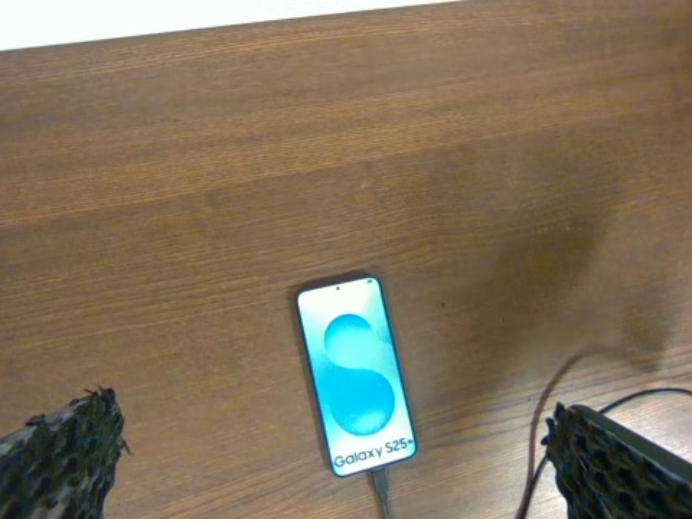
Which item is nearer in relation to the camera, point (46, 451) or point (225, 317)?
point (46, 451)

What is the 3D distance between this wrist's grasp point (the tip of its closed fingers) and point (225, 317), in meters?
0.315

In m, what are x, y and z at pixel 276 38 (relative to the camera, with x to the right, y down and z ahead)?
(-0.065, -0.206, 0.435)

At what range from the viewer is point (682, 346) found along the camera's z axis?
46.8 centimetres

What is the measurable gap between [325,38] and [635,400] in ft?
1.505

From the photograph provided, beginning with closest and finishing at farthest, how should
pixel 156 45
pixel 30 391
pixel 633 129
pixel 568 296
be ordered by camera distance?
pixel 30 391 → pixel 156 45 → pixel 568 296 → pixel 633 129

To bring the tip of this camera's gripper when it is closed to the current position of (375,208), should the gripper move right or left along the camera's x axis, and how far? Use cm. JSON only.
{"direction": "right", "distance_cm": 2.8}

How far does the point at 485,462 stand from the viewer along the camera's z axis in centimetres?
41.6

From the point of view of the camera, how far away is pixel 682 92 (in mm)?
513

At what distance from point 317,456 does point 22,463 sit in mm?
351

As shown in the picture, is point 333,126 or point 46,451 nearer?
point 46,451

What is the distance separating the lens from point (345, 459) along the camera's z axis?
38.9 cm

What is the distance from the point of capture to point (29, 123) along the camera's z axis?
38.5 centimetres

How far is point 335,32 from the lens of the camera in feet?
1.466

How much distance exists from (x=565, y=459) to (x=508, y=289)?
365 millimetres

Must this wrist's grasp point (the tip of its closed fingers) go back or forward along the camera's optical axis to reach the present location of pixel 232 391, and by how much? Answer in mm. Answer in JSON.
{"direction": "forward", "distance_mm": 291}

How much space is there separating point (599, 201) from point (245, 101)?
36.1 cm

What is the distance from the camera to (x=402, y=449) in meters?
0.396

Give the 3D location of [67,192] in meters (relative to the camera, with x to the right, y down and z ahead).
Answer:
(-0.231, -0.055, 0.384)

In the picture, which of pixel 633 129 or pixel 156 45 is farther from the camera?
pixel 633 129

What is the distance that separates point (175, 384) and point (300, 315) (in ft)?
0.380

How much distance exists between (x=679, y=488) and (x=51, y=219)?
43.1cm

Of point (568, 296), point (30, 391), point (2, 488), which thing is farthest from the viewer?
point (568, 296)

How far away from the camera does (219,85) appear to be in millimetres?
419

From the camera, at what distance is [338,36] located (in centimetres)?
44.7

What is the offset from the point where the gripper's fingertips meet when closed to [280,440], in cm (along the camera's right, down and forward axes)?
(-5.3, 11.6, 29.2)

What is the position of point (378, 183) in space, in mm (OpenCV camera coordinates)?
(30, -70, 434)
